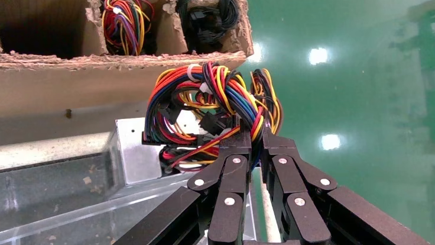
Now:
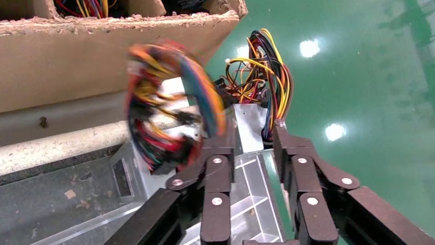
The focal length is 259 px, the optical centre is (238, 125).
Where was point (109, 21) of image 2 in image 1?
[144, 59]
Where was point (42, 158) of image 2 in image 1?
[74, 152]
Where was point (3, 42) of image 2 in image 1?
[70, 74]
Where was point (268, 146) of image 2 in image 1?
[255, 165]
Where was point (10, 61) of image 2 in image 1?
[67, 83]
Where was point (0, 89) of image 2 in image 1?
[51, 97]
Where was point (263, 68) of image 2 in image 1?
[259, 104]
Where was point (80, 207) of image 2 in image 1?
[93, 191]
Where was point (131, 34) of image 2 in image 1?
[159, 69]
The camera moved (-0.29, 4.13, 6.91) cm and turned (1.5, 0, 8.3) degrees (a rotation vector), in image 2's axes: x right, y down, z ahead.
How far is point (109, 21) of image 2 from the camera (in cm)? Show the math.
Same point in image 1: (144, 59)
Lens distortion: small
Corrected for the turn = (144, 59) rotated by (-1.5, 0, -8.3) degrees = (137, 80)
Parallax in y = 80 - 21 = 59 px
Pixels from centre = 80 - 125 = -45 px
Depth = (focal length * move down - pixels from centre * move ahead) / parallax = (259 * 4.13 - (-45) * 6.91) / 59 = (1069.67 - (-310.95)) / 59 = 1380.62 / 59 = 23.4 cm
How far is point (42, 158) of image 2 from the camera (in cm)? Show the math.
Same point in image 1: (74, 152)
Lens distortion: small
Corrected for the turn = (74, 152) rotated by (-1.5, 0, -8.3) degrees = (79, 182)
Parallax in x = 79 - 42 = 37 px
Pixels from centre = 79 - 238 = -159 px
Depth = (focal length * move right - pixels from centre * move ahead) / parallax = (259 * (-0.29) - (-159) * 6.91) / 37 = (-75.11 - (-1098.69)) / 37 = 1023.58 / 37 = 27.7 cm
